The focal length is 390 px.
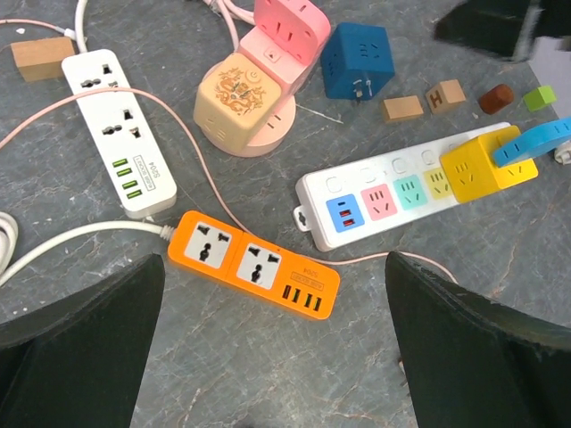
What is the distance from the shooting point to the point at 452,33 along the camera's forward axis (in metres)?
0.281

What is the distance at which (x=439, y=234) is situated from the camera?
0.453 metres

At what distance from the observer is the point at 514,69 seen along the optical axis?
56.8 cm

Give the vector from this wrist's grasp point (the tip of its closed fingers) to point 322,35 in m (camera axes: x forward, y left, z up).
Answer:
(0.152, -0.034, 0.159)

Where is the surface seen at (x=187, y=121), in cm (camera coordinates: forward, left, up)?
(39.6, 10.1, 9.5)

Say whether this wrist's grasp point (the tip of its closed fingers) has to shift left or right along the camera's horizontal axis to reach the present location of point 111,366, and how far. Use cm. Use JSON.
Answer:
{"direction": "left", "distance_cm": 4.2}

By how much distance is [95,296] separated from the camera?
0.100m

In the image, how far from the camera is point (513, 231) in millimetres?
488

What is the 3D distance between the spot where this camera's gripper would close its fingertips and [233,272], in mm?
198

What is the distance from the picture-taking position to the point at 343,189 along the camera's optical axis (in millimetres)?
395

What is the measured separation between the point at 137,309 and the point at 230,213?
0.864ft

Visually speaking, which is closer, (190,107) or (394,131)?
(190,107)

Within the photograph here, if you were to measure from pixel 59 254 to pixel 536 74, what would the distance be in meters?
0.689

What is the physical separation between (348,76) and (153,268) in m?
0.345

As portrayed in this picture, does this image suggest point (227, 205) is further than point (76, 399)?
Yes

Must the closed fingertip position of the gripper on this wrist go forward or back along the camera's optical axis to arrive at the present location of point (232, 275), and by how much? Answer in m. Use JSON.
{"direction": "forward", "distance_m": 0.190}

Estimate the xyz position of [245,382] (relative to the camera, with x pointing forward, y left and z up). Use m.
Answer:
(0.349, 0.036, -0.154)

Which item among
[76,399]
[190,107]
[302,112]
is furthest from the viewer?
[302,112]

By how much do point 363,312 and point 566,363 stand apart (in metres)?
0.353

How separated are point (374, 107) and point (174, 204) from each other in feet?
0.876

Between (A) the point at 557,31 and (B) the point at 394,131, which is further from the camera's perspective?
(B) the point at 394,131

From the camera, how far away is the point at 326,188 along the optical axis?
0.390 meters

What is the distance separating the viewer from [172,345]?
0.339m

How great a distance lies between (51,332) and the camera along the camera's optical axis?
0.078 metres

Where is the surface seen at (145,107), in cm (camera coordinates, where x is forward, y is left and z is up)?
(38.7, 14.1, 10.8)

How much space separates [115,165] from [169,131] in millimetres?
74

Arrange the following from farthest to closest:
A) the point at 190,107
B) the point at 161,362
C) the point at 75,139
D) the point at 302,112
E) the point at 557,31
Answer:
1. the point at 302,112
2. the point at 190,107
3. the point at 75,139
4. the point at 161,362
5. the point at 557,31
